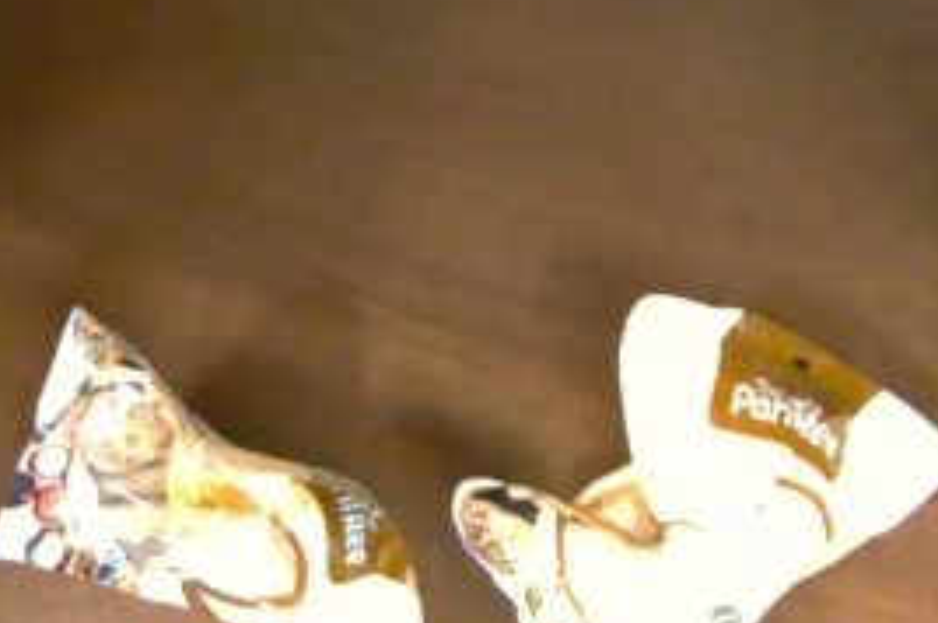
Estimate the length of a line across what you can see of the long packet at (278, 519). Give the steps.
Actual size ~ 17.7 cm
Edges: (37, 433), (410, 567)
Apparent size = sqrt((410 - 37)**2 + (567 - 433)**2) = 396 px
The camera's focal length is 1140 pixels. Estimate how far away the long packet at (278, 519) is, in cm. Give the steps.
Depth = focal length * actual size / apparent size = 1140 * 17.7 / 396 = 51.0 cm
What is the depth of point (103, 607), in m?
0.518
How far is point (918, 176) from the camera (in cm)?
58.0
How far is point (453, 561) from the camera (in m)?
0.510
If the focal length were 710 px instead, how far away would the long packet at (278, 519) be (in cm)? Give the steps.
Depth = focal length * actual size / apparent size = 710 * 17.7 / 396 = 31.7 cm
